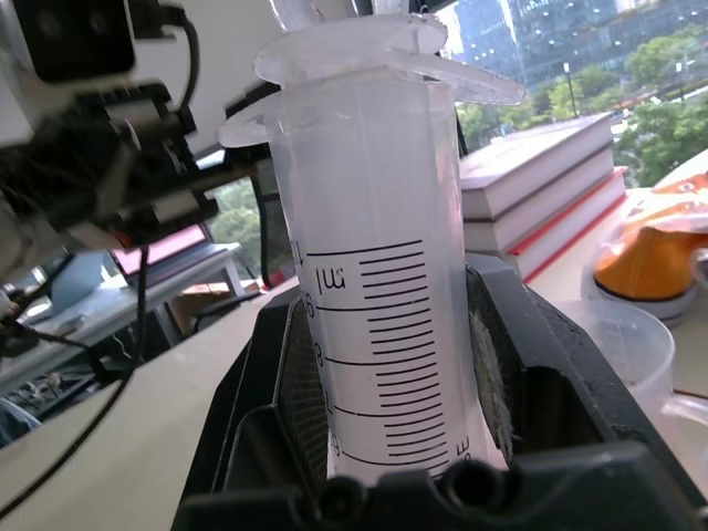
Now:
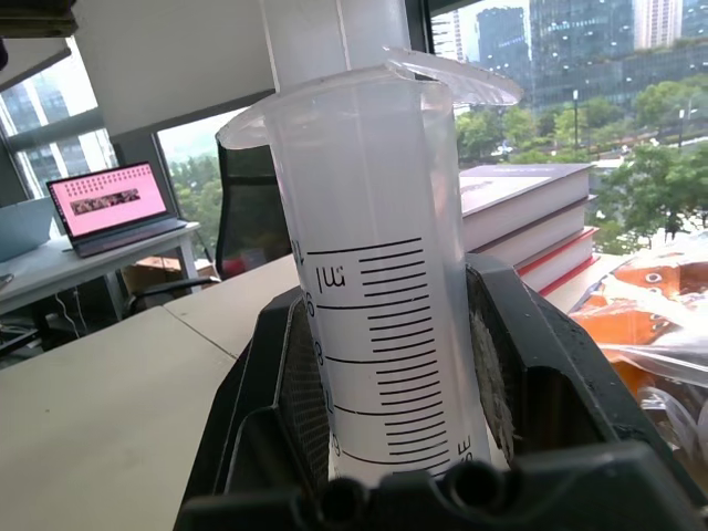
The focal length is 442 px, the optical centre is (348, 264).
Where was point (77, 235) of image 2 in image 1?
[130, 272]
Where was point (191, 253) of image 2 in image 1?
[237, 273]
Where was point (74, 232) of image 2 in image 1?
[127, 270]
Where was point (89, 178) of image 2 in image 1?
hidden
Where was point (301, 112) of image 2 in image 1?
moved
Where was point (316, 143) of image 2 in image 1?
moved
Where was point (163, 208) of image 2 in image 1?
[202, 236]
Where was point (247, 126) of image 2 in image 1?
on the gripper
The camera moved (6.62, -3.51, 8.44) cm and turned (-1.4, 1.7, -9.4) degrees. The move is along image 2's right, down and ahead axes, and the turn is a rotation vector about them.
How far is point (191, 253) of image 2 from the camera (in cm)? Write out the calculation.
Same point in image 1: (237, 273)
Lens distortion: small
Without the rotation = (237, 273) rotated by (1.4, -1.7, 9.4) degrees = (224, 243)
Parallax in x = 224 - 191 = 33 px
Pixels from centre = 224 - 348 = -124 px
Depth = (focal length * move right - pixels from centre * move ahead) / parallax = (442 * 6.62 - (-124) * 8.44) / 33 = (2926.04 - (-1046.56)) / 33 = 3972.6 / 33 = 120.4 cm
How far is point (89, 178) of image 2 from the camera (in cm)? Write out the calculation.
Same point in image 1: hidden, so can't triangulate
Depth by eye ≈ 117.6 cm
